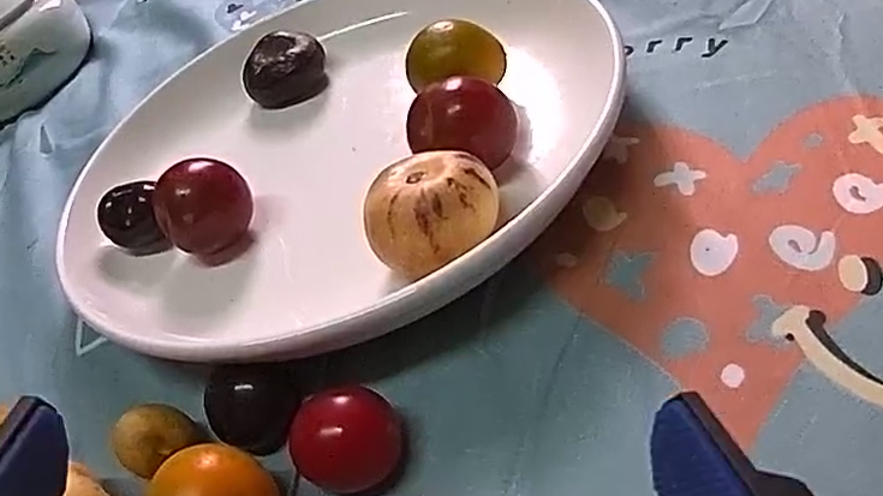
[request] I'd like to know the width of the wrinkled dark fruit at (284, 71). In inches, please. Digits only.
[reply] 1.7
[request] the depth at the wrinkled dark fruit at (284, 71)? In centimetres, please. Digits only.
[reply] 37.2
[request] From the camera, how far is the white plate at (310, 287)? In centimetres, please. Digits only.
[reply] 27.0
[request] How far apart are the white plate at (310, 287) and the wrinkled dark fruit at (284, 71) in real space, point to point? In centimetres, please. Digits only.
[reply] 14.3
